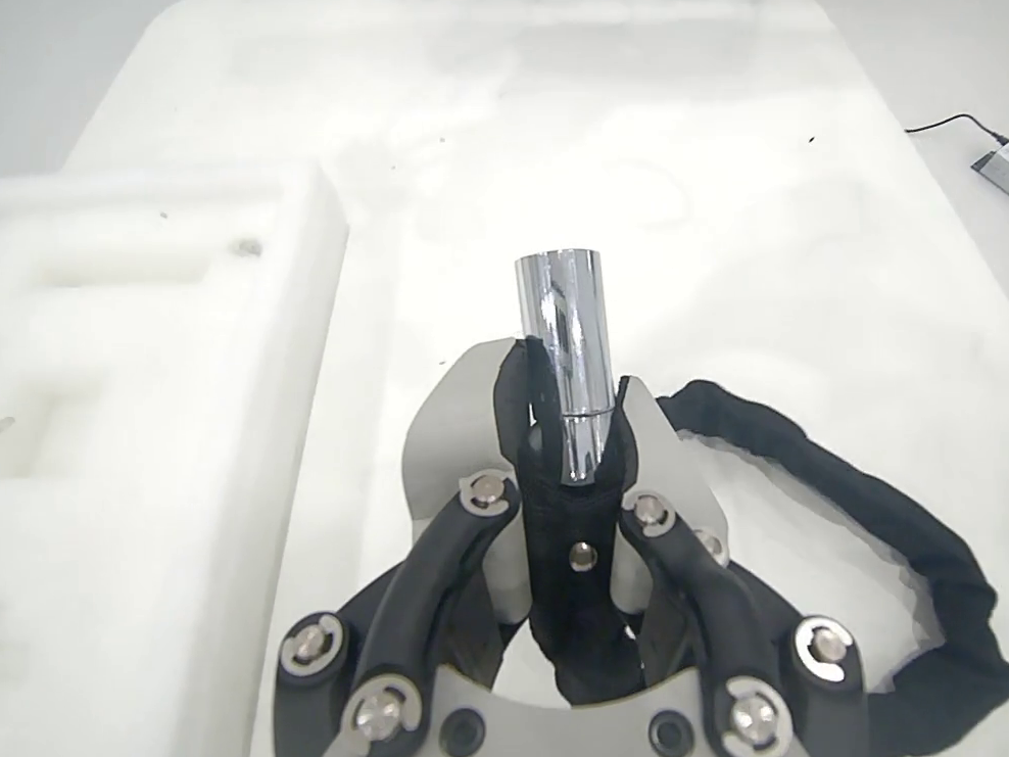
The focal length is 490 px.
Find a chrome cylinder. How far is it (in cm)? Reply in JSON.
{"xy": [563, 303], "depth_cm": 10.7}
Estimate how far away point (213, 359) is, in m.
0.21
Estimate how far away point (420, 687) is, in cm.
6.1
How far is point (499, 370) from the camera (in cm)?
10.6
